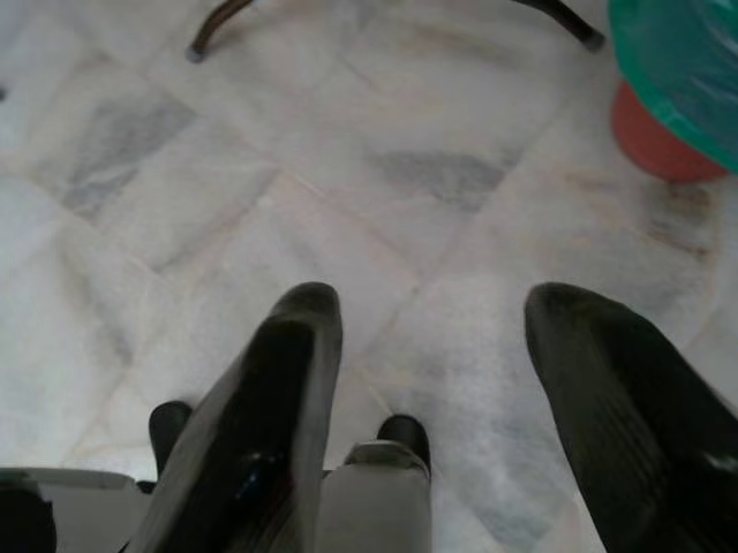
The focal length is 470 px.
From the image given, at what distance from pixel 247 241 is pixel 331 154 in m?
0.184

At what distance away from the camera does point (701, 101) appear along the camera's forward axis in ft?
1.372

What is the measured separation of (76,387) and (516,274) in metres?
0.660

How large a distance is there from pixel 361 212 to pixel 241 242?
18.7 centimetres

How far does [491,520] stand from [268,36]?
812mm

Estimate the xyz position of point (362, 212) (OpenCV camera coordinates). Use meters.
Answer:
(-0.010, -0.090, 0.688)

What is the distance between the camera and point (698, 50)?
40.5 cm

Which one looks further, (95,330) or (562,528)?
(95,330)

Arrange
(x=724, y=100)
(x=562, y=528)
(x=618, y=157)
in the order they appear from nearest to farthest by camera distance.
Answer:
(x=724, y=100) < (x=562, y=528) < (x=618, y=157)

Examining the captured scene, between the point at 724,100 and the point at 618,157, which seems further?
the point at 618,157

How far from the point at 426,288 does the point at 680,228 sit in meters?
0.359

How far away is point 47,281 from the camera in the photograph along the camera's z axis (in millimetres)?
730

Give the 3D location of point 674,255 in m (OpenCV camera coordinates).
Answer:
(0.415, -0.025, 0.630)

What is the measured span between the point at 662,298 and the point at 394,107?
0.469 meters

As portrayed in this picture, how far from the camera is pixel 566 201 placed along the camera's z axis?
65.8 centimetres

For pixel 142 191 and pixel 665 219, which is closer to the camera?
pixel 665 219

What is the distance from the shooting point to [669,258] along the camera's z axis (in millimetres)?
630

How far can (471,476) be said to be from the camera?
60.0cm

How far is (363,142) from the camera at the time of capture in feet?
2.334

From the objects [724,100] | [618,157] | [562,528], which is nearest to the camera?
[724,100]

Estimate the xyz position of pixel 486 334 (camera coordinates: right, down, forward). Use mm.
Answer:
(158, 83, 631)

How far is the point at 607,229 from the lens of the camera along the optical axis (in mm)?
645

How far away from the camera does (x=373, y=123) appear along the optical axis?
0.717m
